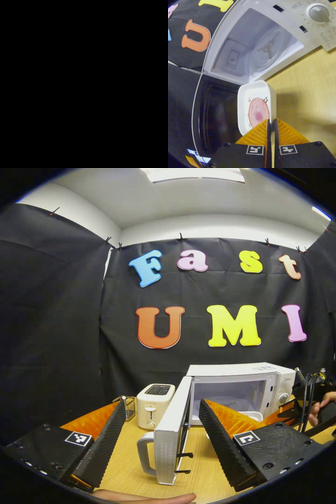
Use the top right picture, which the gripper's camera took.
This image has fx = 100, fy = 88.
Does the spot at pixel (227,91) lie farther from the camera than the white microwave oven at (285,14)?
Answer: Yes
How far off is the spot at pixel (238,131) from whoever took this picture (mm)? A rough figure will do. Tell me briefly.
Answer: Somewhere near 306mm.
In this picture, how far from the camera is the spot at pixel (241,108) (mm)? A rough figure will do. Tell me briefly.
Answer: Depth: 246mm.
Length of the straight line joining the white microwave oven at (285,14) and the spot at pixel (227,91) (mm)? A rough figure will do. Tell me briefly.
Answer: That's roughly 333mm.
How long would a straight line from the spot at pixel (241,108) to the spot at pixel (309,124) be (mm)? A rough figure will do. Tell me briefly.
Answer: 181mm or so.
